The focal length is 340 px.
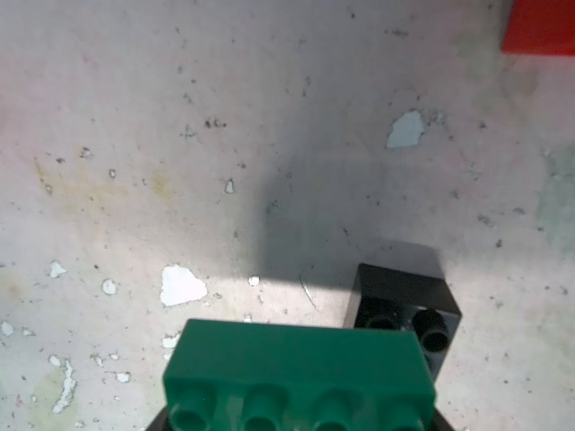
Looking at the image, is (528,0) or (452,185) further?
(452,185)

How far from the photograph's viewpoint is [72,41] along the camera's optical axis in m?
0.112

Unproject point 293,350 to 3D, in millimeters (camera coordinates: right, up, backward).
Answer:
(2, -32, -84)

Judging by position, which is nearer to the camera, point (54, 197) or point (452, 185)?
point (452, 185)

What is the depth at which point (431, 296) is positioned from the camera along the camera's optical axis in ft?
0.362

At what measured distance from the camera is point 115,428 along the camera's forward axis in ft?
0.578

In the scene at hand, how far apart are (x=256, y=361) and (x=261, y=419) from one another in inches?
0.49

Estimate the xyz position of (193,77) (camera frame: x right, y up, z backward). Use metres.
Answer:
(-0.030, 0.041, -0.110)

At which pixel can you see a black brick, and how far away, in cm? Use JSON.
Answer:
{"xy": [401, 287], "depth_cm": 11.3}

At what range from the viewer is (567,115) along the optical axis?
98 millimetres

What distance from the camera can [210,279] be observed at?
0.136 meters

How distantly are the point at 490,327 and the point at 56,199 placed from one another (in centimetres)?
17.3

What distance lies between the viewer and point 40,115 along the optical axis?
0.400ft

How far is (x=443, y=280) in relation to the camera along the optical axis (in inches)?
4.71

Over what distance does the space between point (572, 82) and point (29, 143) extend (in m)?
0.179

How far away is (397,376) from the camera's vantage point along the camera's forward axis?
79 mm
